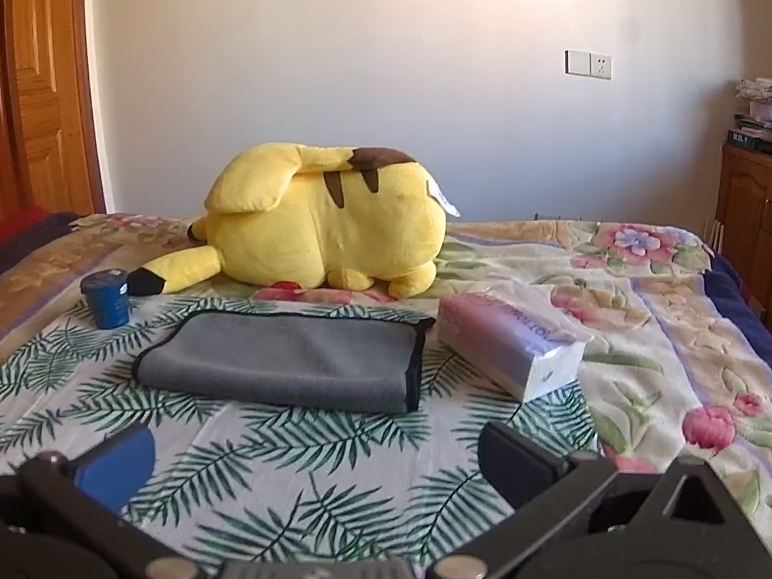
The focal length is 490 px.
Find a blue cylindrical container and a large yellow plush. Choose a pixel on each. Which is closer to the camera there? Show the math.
Blue cylindrical container: at (104, 290), depth ~ 59.8 cm
Large yellow plush: at (351, 218), depth ~ 72.6 cm
Comparison: 59.8 < 72.6
Answer: blue cylindrical container
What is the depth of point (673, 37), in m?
1.18
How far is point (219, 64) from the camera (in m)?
1.65
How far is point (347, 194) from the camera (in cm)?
73.0
